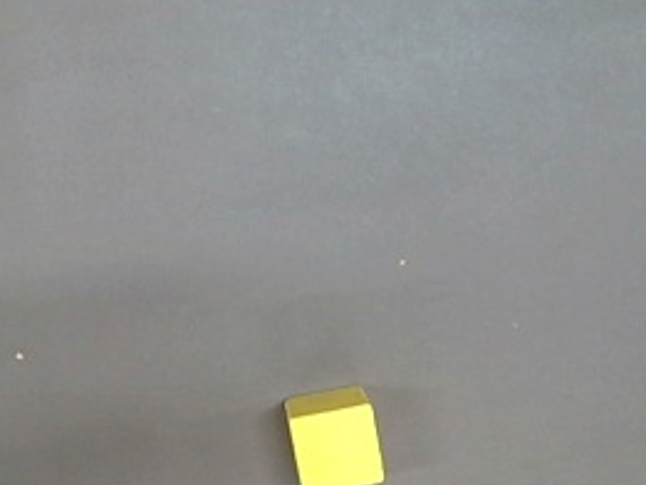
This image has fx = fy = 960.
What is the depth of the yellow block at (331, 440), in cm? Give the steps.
True size ≈ 4.8 cm
Edges: (295, 448), (375, 432)
Size in the image = sqrt((375 - 295)^2 + (448 - 432)^2) = 82 px
Depth = focal length * true size / size in the image = 960 * 4.8 / 82 = 56.2 cm
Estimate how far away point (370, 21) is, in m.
0.572
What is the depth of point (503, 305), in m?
0.602
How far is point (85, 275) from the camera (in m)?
0.600
